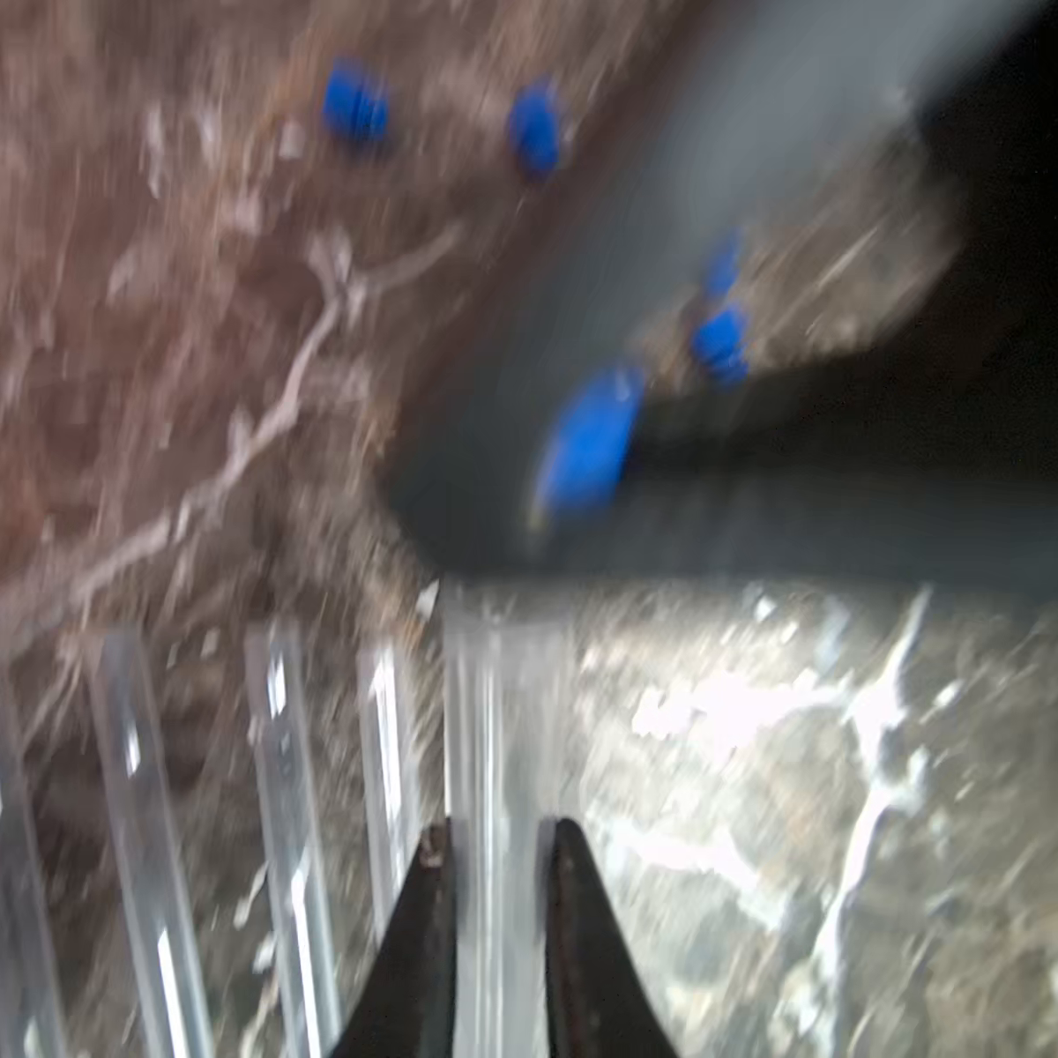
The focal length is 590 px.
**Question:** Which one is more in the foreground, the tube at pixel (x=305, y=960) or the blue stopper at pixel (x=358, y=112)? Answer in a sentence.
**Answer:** The nearer one is the tube.

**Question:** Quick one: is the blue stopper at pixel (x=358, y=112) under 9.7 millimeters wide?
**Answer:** No

